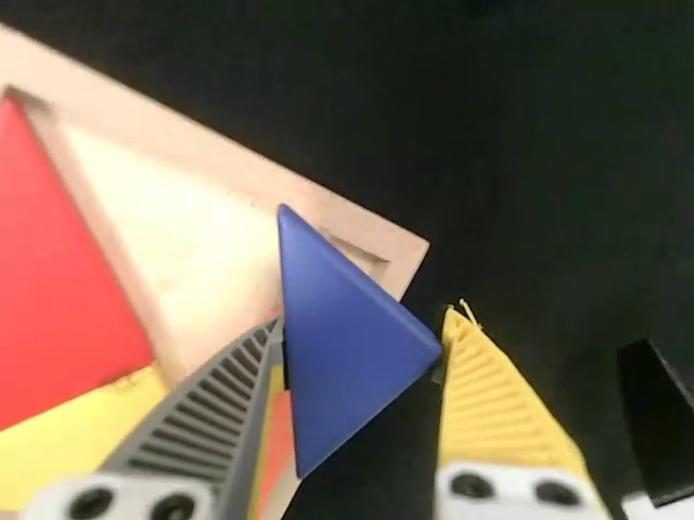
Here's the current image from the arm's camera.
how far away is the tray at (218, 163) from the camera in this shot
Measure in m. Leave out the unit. 0.127
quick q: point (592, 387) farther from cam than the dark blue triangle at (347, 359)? yes
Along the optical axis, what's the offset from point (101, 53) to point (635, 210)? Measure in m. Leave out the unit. 0.100
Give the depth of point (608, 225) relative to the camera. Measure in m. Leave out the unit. 0.208
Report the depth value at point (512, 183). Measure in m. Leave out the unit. 0.178
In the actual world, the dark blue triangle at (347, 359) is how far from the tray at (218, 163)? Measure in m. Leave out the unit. 0.059
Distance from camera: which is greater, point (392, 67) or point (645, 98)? point (645, 98)
